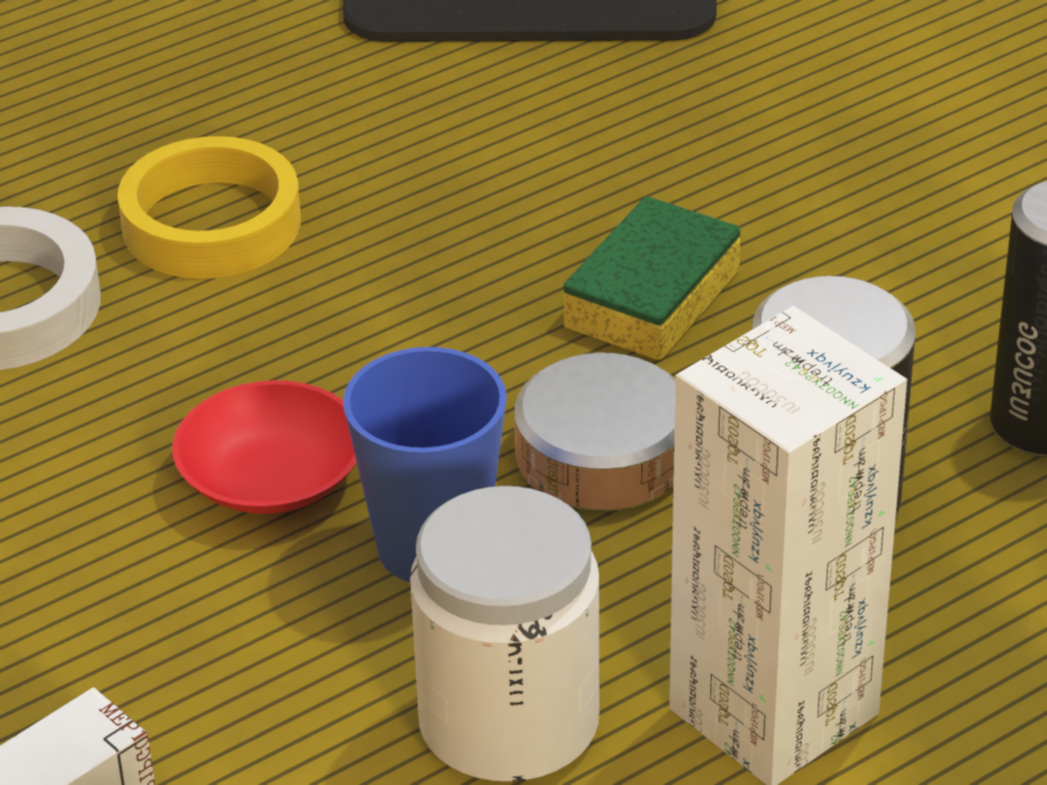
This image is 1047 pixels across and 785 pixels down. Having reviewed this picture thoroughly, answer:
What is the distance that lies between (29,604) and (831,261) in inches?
18.32

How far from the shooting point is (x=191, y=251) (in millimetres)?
1546

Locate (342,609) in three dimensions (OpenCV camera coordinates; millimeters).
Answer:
(-84, 100, 1364)

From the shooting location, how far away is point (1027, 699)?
1312 mm

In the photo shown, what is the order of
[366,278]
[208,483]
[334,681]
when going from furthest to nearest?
1. [366,278]
2. [208,483]
3. [334,681]

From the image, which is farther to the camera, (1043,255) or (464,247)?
(464,247)

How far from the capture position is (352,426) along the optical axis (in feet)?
4.336

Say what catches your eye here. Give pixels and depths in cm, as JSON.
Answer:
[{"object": "bowl", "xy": [265, 446], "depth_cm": 144.7}, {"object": "sponge", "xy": [652, 277], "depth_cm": 150.2}]

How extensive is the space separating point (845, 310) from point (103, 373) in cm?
39.0

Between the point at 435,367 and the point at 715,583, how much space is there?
0.660 ft

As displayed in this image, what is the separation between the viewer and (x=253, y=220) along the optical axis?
1.555m

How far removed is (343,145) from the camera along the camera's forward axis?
5.406ft

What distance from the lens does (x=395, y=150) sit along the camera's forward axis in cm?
164.3

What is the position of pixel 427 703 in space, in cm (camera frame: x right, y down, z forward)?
(-4.1, 13.4, 127.0)

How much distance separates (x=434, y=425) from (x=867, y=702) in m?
0.244

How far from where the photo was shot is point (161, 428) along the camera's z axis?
57.66 inches

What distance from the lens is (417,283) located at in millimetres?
1550

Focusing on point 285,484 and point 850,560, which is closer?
point 850,560
